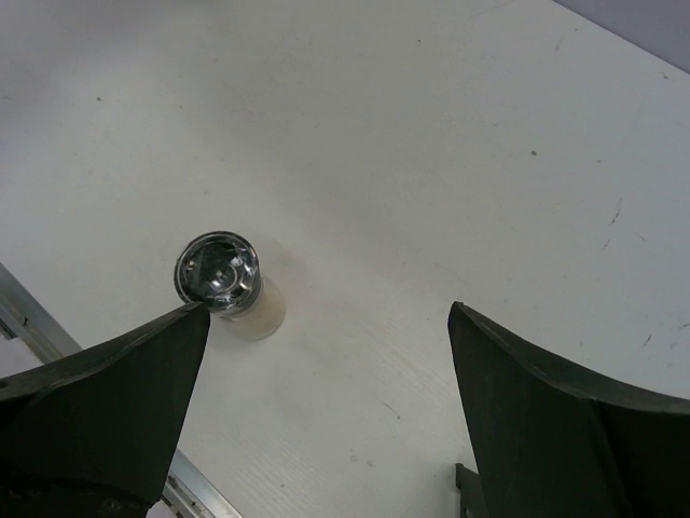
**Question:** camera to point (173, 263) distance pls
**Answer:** around 44.8 centimetres

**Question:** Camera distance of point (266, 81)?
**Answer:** around 52.4 centimetres

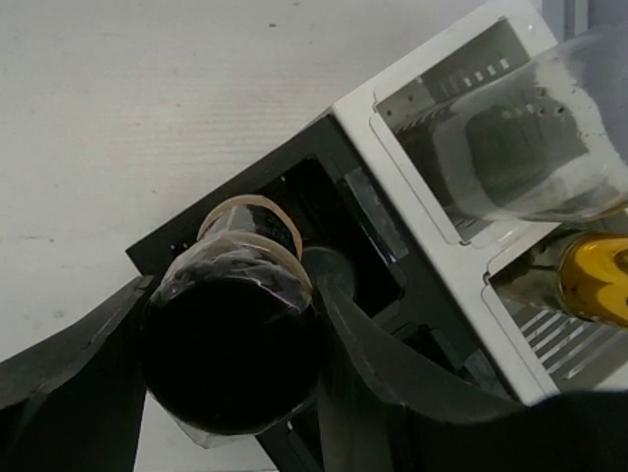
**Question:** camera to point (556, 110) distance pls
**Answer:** around 16.7 centimetres

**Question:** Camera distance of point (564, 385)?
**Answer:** around 28.6 centimetres

